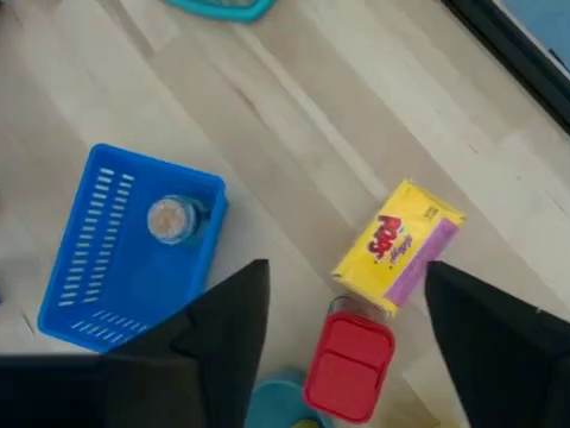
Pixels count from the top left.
**Please estimate how far point <178, 131> lies from point <143, 89>. Report lengths in cm. Tell me briefly.**
approx 5.4 cm

**What's the camera depth reading for point <533, 192>, in cm? Tell me briefly.**
31.0 cm or so.

**Guess how far point <523, 385> is from the lens. Report lengths in cm. Tell me briefly.**
About 6.2 cm.

**Say the depth of point <143, 89>. Report lengths in cm. Tell me briefly.**
Looks like 37.4 cm.

**Give the depth of point <280, 134> relative to the camera. Report lengths in cm. Tell me briefly.**
Somewhere near 35.0 cm.

**What distance separates point <280, 134> from point <154, 52>, in cm? Answer in a sentence.**
My estimate is 14.6 cm.

